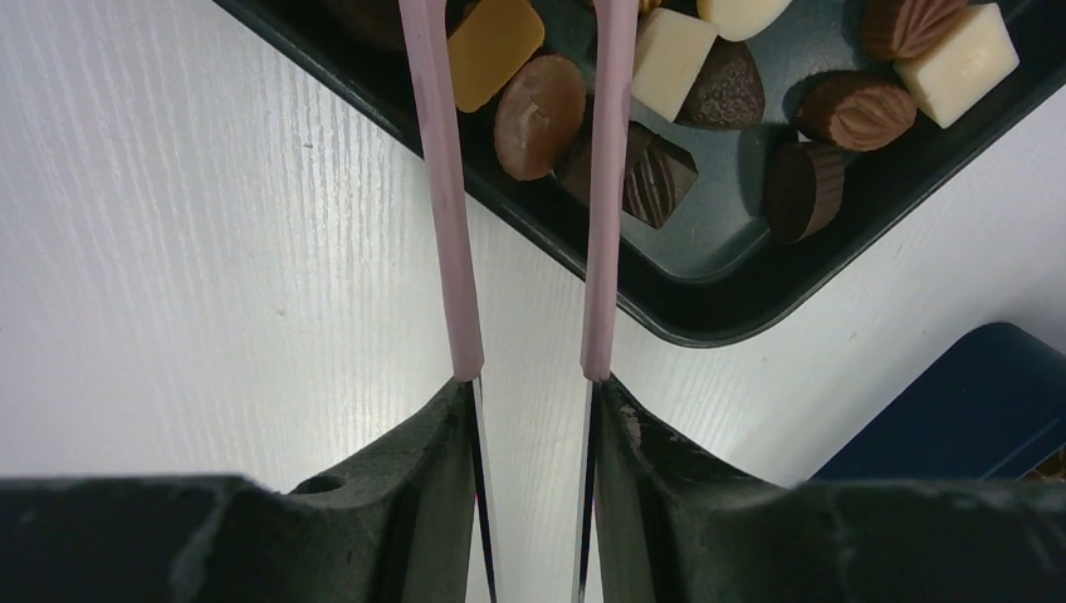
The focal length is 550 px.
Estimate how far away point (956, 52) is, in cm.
16.4
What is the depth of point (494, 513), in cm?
27.1
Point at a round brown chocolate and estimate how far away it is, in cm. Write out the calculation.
Location: (542, 101)
Edge pixels: (505, 169), (572, 62)
Span in pixels = sqrt((572 - 505)^2 + (169 - 62)^2) = 126 px
Physical span ≈ 3.4 cm
Depth = focal length * physical span / span in pixels = 550 * 3.4 / 126 = 14.8 cm
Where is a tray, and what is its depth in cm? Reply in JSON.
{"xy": [712, 282], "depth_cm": 21.4}
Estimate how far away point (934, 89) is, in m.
0.170
